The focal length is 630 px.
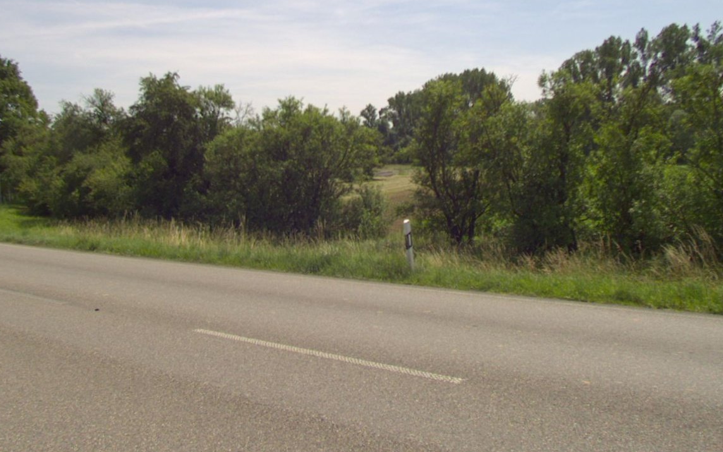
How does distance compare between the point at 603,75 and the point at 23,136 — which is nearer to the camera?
the point at 603,75

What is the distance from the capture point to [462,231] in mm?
20062

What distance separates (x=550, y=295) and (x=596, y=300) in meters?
0.67

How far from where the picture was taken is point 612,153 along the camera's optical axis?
16.3 meters

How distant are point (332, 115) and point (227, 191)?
511 cm

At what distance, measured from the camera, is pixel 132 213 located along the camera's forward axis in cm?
3281

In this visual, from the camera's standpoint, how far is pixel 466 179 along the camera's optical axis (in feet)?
66.3

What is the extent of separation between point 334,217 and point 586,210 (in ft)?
27.1

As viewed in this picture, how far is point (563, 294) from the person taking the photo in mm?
9093

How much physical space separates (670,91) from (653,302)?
881 cm

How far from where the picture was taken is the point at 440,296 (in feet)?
30.0

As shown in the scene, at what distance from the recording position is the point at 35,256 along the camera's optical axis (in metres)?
15.3

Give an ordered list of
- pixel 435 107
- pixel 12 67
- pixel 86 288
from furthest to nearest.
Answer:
1. pixel 12 67
2. pixel 435 107
3. pixel 86 288

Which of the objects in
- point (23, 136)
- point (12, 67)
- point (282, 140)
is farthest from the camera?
point (12, 67)

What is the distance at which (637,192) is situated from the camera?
648 inches

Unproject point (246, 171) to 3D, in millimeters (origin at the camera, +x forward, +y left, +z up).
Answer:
(25012, 4630, 2136)

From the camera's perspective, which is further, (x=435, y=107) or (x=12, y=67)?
(x=12, y=67)

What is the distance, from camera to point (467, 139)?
62.8 ft

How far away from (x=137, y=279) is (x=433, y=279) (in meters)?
5.14

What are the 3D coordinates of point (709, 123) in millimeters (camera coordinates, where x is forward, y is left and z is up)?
(15156, -7875, 2291)

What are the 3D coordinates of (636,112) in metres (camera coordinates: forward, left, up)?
(16.17, -6.71, 2.74)

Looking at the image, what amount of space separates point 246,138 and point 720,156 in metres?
16.0

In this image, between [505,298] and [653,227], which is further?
[653,227]
